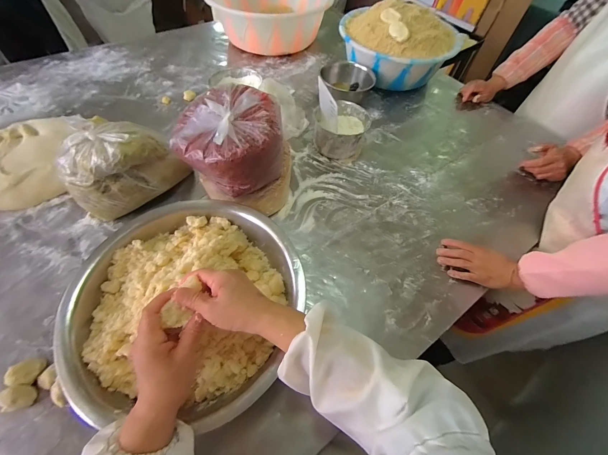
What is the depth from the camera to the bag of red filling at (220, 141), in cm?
54.9
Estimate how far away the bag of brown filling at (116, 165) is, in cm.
57.8
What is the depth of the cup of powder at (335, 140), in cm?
74.1
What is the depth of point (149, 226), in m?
0.407
